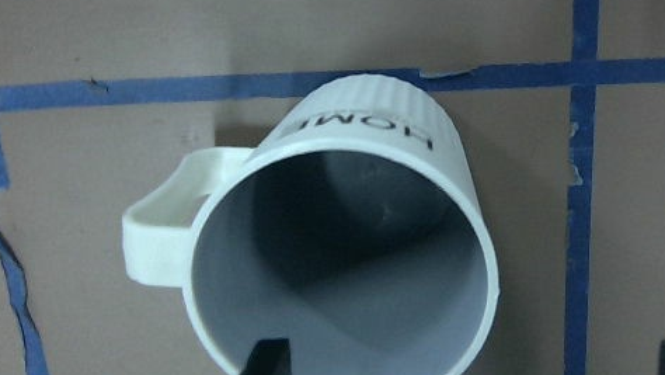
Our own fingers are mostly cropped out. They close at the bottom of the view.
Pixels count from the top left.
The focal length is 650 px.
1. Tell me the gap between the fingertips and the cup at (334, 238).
Around 117 millimeters to the cup at (334, 238).
